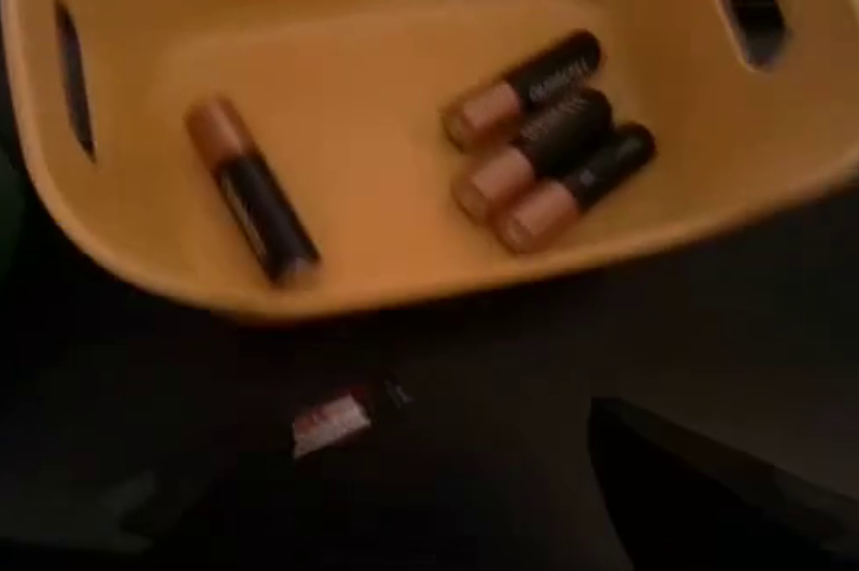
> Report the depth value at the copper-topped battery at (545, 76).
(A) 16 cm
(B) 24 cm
A
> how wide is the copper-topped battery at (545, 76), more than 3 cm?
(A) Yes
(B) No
B
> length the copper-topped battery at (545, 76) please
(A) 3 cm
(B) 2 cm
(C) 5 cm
C
